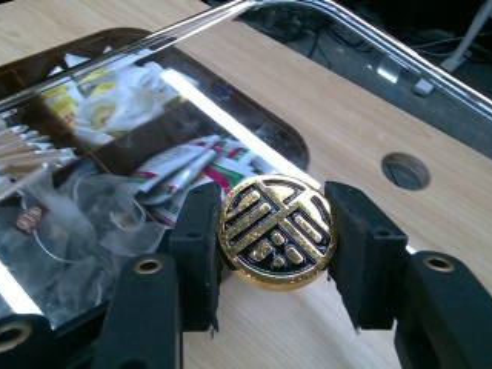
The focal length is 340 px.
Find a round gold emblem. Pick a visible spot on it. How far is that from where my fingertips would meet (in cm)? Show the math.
Where the fingertips would meet: at (270, 203), depth ≈ 11.2 cm
Round gold emblem: at (277, 234), depth ≈ 8.9 cm
Forward = object depth − fingertip depth = 8.9 − 11.2 = -2.3 cm
Right of the fingertips ≈ 0.0 cm
Down from the fingertips ≈ 0.7 cm
Straight-line distance = √(forward² + right² + down²) = √((-2.3)² + 0.0² + 0.7²) = 2.4 cm
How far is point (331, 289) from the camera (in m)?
0.253
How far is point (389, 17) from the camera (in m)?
1.583
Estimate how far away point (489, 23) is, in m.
1.612
